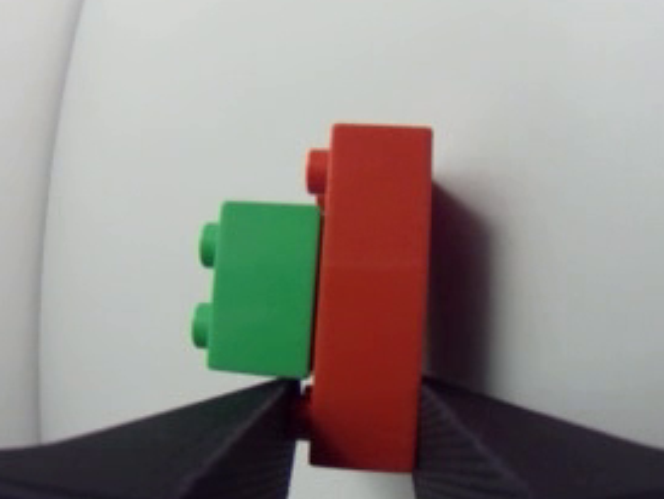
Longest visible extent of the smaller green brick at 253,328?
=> Maybe 35 mm.
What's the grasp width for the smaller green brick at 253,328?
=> I'd estimate 22 mm.
